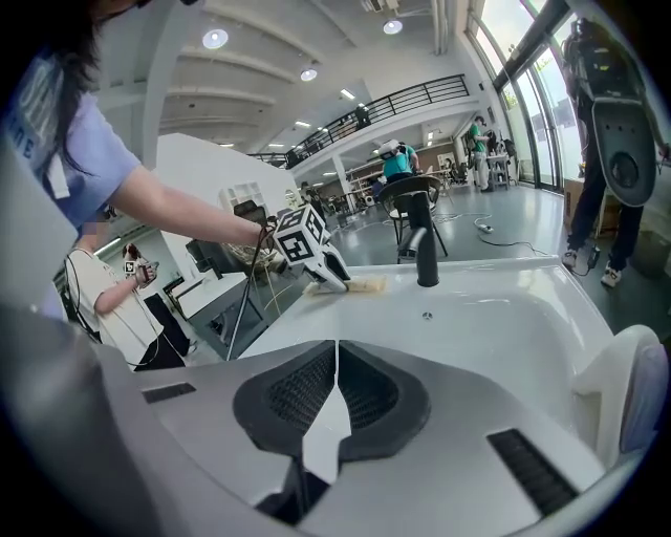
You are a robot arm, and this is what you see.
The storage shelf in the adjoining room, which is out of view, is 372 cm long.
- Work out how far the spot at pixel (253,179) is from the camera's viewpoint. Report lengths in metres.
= 3.82
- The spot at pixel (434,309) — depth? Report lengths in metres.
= 0.25
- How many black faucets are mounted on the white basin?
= One faucet.
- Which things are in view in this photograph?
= A white basin with a black faucet, a hand-held device bearing black-and-white markers, a black chair, several people and a railing are in view.
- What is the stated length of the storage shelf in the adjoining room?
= The stated length of the storage shelf is 372 cm.
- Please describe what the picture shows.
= The picture shows a wide-angle view of a bright indoor hall in which a person extends an arm holding a marker-covered device over a white surface, while other people stand or sit nearby.
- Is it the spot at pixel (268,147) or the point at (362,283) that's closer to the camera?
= point at (362,283)
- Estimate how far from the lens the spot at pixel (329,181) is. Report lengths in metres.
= 6.11
